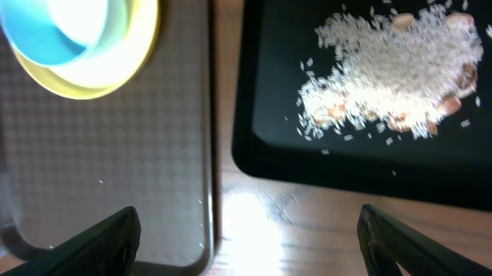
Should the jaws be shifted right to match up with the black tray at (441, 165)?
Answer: yes
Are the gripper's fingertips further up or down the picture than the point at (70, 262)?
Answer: up
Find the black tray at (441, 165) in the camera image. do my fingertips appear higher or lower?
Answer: lower
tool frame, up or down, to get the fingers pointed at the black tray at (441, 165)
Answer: down
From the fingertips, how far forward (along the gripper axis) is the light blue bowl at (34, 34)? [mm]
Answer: 205 millimeters
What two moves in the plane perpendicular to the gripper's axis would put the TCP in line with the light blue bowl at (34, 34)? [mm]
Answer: left by 219 millimeters; up by 61 millimeters
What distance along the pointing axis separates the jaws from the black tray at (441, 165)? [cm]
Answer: 12.1 centimeters
